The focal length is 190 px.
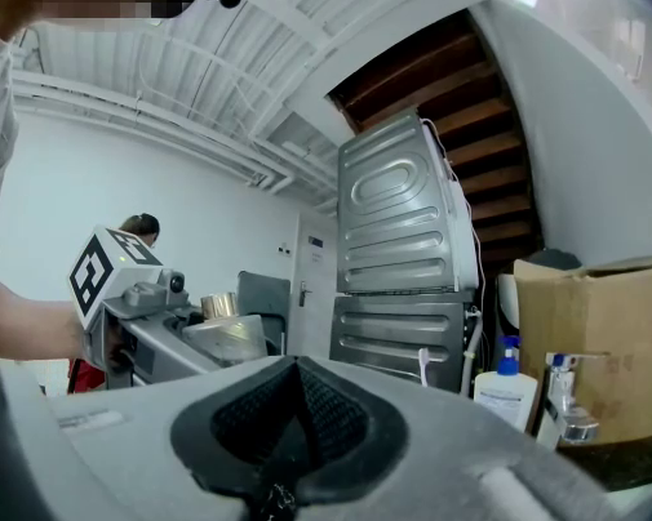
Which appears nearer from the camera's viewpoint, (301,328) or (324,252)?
(301,328)

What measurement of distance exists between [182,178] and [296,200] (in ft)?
5.396

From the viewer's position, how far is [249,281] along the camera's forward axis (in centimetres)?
189.2

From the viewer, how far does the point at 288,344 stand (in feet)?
7.699

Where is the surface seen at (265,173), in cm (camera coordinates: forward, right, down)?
(214.1, -71.2, -105.7)

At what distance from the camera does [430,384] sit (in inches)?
21.20

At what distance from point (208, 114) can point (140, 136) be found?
0.799 meters

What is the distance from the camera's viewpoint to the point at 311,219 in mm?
3093

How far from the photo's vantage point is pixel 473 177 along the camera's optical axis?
60.88 inches

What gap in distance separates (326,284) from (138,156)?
299.9 centimetres

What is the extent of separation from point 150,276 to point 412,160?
35.58 inches

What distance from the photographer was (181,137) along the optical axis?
1.431m

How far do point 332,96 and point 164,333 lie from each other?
6.416ft

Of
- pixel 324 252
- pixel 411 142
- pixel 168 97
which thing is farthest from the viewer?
pixel 324 252

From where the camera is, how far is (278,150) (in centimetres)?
186.5

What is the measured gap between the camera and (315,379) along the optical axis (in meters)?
0.085

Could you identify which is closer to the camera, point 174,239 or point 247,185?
point 174,239

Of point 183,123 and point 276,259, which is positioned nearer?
point 183,123

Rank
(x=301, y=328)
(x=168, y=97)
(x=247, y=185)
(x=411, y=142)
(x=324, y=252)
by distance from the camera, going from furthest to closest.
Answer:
(x=324, y=252) → (x=301, y=328) → (x=247, y=185) → (x=168, y=97) → (x=411, y=142)

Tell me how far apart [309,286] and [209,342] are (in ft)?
8.947

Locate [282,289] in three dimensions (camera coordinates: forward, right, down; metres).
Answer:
(2.186, -0.501, 0.338)

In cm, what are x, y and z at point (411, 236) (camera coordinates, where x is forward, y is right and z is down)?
(69.4, 31.3, -8.6)

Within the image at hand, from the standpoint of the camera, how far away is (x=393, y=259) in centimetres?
72.3
